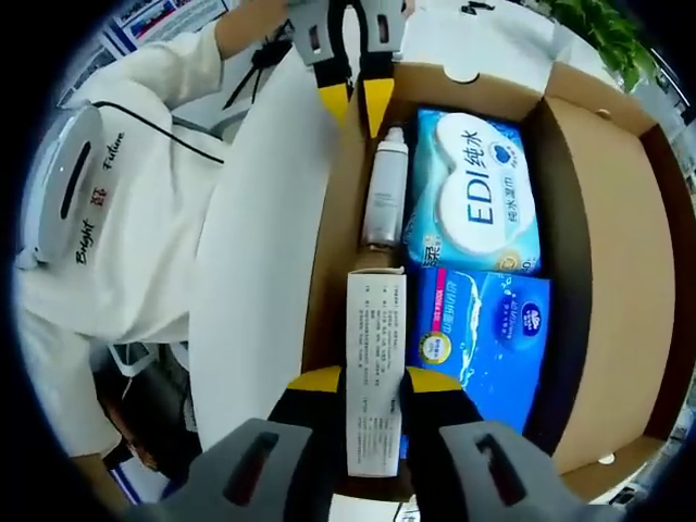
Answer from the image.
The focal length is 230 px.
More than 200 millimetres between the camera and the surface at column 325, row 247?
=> no
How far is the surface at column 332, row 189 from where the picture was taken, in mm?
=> 110 millimetres
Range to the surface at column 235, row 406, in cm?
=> 18.3 centimetres
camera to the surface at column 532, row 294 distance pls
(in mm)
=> 118 millimetres
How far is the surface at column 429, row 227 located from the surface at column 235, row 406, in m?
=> 0.256 metres
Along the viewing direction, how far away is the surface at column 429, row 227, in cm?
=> 13.8 centimetres
